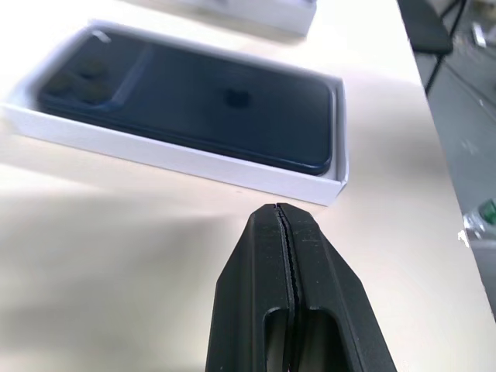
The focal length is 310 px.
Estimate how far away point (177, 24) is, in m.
0.222
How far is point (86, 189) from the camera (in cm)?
13.6
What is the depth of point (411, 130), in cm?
20.8
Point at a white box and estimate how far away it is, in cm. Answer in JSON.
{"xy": [321, 189], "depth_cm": 14.7}
